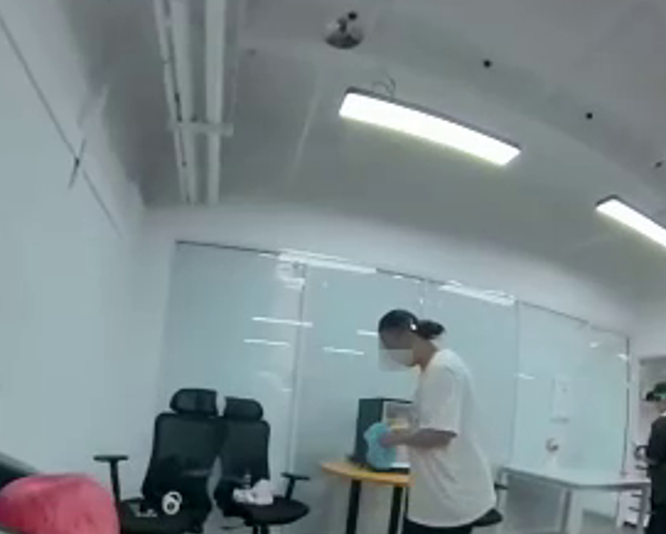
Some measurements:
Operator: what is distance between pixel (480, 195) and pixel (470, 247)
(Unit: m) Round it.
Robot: 0.57 m
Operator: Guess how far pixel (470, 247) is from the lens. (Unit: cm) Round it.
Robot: 347 cm
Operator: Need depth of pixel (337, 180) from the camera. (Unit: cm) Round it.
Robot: 324 cm
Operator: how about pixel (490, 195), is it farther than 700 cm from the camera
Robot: no
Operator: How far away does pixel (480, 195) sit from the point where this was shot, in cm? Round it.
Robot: 367 cm
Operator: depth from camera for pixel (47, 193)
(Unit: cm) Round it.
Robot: 125 cm
